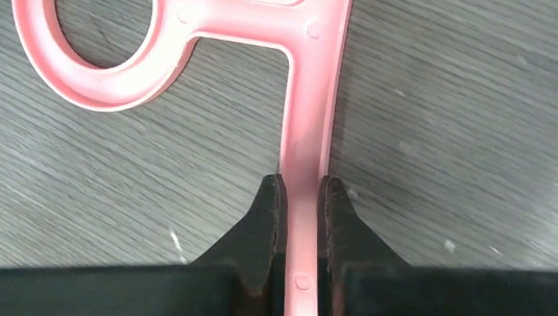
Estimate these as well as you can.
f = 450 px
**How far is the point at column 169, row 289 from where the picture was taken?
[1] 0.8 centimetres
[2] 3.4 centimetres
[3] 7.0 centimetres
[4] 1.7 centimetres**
[2] 3.4 centimetres

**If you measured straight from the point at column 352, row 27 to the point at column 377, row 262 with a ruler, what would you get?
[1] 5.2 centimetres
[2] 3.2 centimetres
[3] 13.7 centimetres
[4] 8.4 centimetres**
[4] 8.4 centimetres

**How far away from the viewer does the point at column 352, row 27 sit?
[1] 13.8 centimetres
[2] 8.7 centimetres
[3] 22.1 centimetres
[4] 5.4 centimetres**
[1] 13.8 centimetres

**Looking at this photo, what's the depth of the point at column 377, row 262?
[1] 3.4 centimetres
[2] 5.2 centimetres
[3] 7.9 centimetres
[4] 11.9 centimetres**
[3] 7.9 centimetres

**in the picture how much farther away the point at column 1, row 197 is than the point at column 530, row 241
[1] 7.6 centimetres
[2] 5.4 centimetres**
[1] 7.6 centimetres

